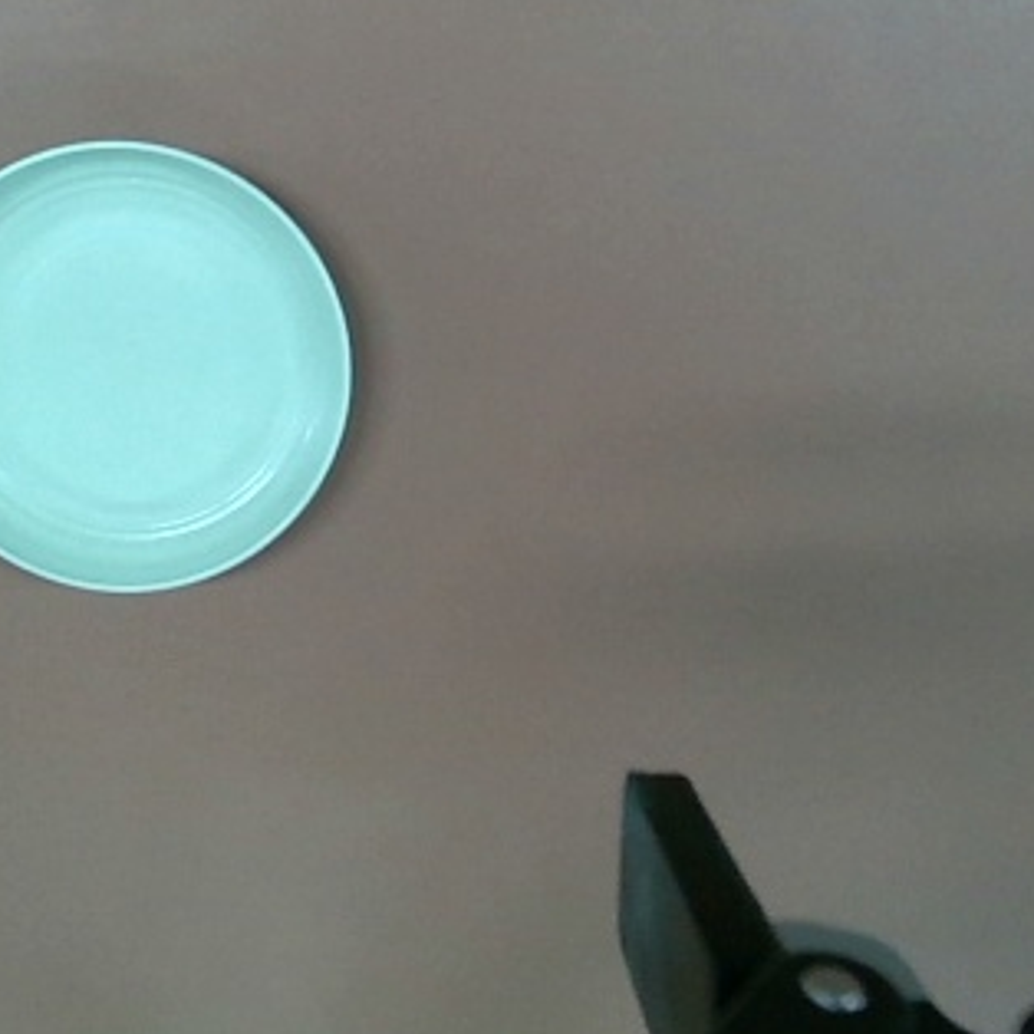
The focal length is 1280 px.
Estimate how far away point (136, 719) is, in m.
0.603
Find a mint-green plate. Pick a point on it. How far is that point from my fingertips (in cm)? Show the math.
Where the fingertips would meet: pixel (260, 801), depth ≈ 16.4 cm
Mint-green plate: pixel (120, 347), depth ≈ 56.9 cm
Ahead = object depth − fingertip depth = 56.9 − 16.4 = 40.5 cm
Right of the fingertips ≈ -8.9 cm
Down from the fingertips ≈ -5.5 cm
Straight-line distance = √(ahead² + right² + down²) = √(40.5² + (-8.9)² + (-5.5)²) = 41.8 cm
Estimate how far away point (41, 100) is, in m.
0.556
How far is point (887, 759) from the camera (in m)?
0.601
